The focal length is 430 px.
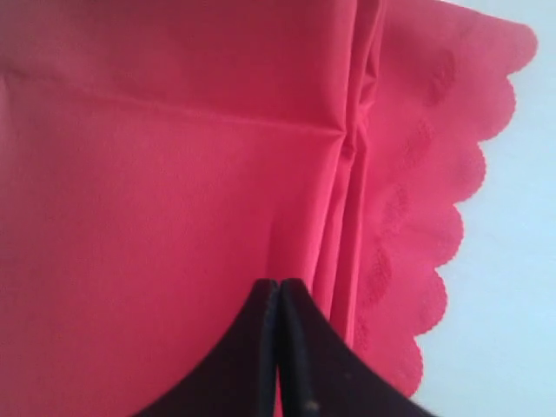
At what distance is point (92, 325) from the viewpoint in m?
0.213

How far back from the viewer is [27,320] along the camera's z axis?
0.212 meters

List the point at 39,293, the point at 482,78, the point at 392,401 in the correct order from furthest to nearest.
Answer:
the point at 482,78 → the point at 39,293 → the point at 392,401

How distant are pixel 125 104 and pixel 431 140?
167 millimetres

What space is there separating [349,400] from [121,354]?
178mm

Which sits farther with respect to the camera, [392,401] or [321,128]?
[321,128]

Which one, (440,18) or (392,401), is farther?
(440,18)

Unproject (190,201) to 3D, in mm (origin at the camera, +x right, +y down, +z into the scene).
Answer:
(-45, 5, 225)

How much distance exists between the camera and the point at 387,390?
68mm

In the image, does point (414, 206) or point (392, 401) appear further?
point (414, 206)

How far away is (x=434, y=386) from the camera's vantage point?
228mm

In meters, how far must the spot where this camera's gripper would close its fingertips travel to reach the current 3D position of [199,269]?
0.108

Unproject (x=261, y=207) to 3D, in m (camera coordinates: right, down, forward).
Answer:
(-0.008, 0.008, 0.226)

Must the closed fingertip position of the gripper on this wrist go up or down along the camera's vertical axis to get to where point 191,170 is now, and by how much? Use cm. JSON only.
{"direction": "up", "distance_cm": 4.5}

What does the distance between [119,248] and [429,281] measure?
16.2cm

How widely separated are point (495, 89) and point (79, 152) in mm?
224

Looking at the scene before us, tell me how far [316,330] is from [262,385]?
0.071ft

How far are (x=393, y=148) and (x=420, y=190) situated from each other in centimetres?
2.8

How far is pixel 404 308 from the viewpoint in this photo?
0.738 feet

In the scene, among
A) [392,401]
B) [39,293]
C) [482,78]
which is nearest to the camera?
[392,401]

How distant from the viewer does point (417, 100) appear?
23.9cm

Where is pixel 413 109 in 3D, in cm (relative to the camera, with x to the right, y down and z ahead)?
(7.6, -4.5, 23.8)

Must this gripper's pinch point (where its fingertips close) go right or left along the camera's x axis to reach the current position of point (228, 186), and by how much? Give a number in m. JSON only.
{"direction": "left", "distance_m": 0.027}

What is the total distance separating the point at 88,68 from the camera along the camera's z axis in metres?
0.233

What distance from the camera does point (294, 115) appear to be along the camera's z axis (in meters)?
0.234

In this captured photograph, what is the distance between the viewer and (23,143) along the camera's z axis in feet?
0.740

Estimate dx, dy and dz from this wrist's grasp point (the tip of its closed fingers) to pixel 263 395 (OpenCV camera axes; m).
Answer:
(-0.003, -0.003, -0.054)
